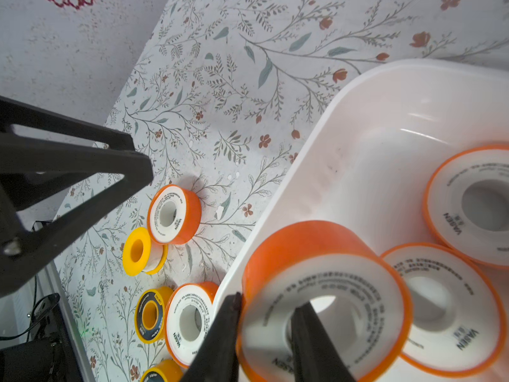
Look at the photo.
To centre the orange tape roll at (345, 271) by trimming the frame, which side should I trim, left or right?
Answer:
left
If they were matching objects, which would take up fewer pixels in this wrist-camera shot, the orange tape roll or the yellow spool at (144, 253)?
Answer:
the yellow spool
In a depth image where larger numbers mean farther from the camera, which would have the larger value, the yellow spool or the orange tape roll?
Answer:
the yellow spool
After mirroring the image horizontally, which of the two has the smaller x coordinate, the orange tape roll or the yellow spool?
Answer:
the orange tape roll
